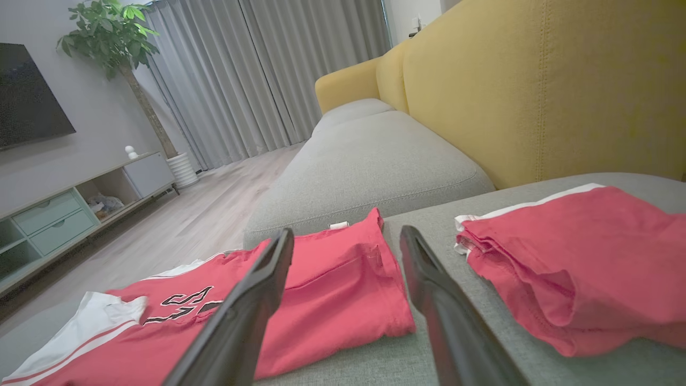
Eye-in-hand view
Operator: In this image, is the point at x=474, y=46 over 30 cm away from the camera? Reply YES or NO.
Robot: YES
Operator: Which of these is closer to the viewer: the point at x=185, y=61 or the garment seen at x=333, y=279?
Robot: The garment seen at x=333, y=279, I think.
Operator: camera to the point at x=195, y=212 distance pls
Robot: Roughly 203.7 cm from the viewpoint.
